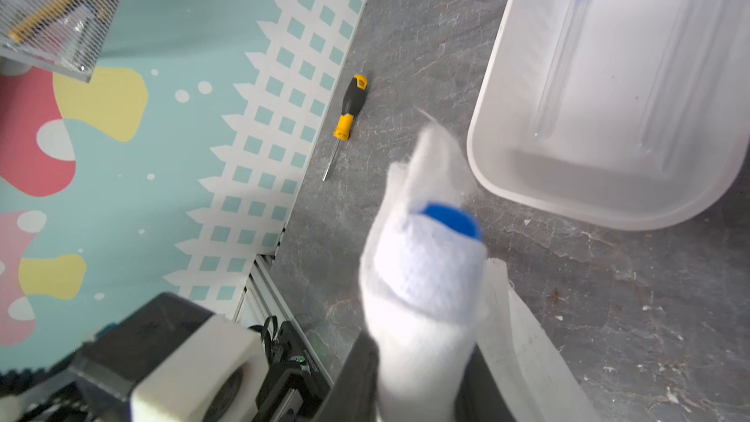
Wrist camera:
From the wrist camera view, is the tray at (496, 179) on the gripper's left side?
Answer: No.
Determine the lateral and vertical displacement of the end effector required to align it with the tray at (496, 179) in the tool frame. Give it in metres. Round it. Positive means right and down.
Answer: [0.07, 0.02]
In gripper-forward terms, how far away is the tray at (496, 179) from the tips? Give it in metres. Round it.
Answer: 0.15
